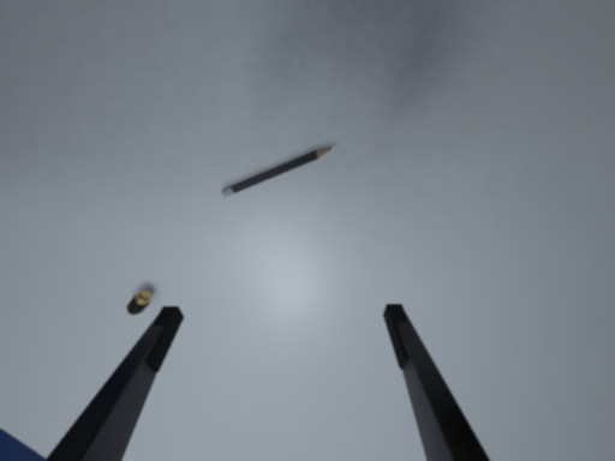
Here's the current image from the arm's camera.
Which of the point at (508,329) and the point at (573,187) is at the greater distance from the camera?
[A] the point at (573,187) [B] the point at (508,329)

B

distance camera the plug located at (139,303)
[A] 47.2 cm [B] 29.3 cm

B

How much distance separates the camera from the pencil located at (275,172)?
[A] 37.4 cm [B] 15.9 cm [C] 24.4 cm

C

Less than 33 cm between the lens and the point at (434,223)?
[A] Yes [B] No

A

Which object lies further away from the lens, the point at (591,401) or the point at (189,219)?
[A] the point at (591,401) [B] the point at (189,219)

A

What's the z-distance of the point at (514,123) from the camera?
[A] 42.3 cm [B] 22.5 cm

B

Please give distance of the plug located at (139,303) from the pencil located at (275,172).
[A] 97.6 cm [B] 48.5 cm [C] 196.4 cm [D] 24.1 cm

D

